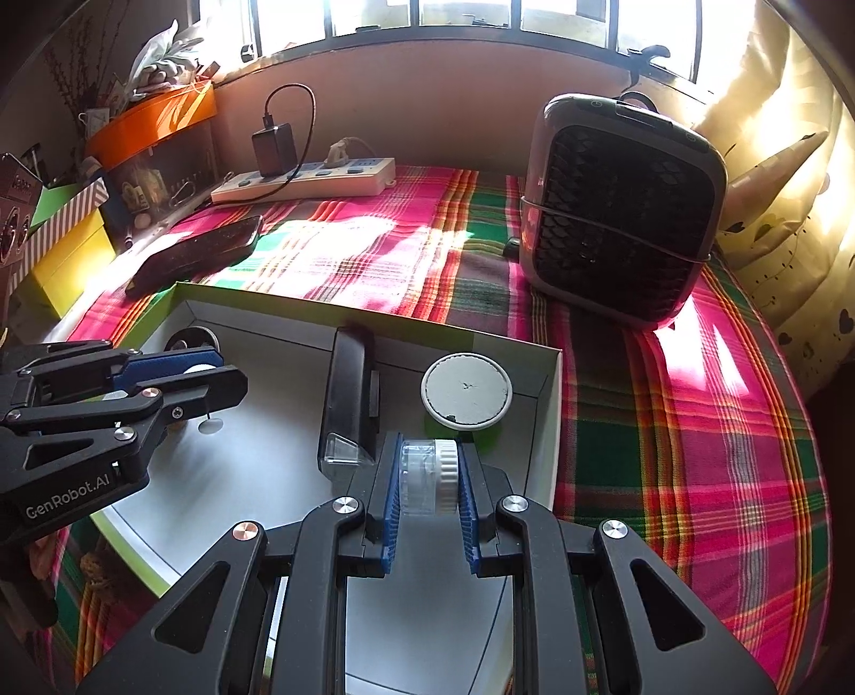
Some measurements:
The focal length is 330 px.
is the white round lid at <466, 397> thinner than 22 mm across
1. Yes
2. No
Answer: 2. No
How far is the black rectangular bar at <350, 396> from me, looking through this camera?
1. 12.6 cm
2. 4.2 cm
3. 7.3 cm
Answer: 1. 12.6 cm
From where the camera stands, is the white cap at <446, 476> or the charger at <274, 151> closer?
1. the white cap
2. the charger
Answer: 1. the white cap
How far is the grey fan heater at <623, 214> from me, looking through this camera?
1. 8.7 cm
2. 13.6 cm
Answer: 2. 13.6 cm
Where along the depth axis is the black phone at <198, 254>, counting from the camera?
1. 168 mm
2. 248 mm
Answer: 2. 248 mm
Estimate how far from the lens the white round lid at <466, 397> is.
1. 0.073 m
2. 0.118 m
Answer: 2. 0.118 m
